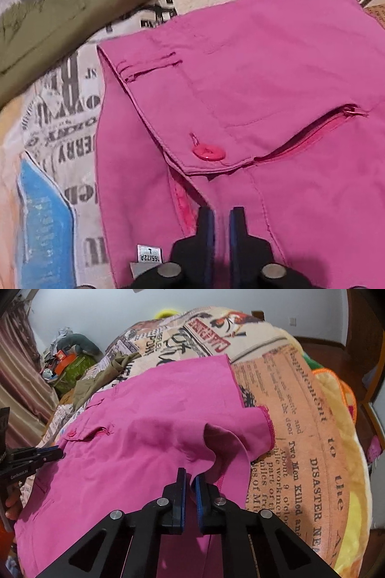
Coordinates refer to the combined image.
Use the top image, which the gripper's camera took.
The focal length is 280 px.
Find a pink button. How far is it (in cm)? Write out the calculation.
Location: (206, 153)
Endpoints: (192, 150), (225, 155)
Size in pixels = sqrt((225 - 192)^2 + (155 - 150)^2) = 33 px
Physical size: about 1.8 cm
Distance from the camera = focal length * physical size / size in pixels = 280 * 1.8 / 33 = 15.3 cm
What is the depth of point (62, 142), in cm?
16.9
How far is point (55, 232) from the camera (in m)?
0.132
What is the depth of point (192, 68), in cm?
20.4
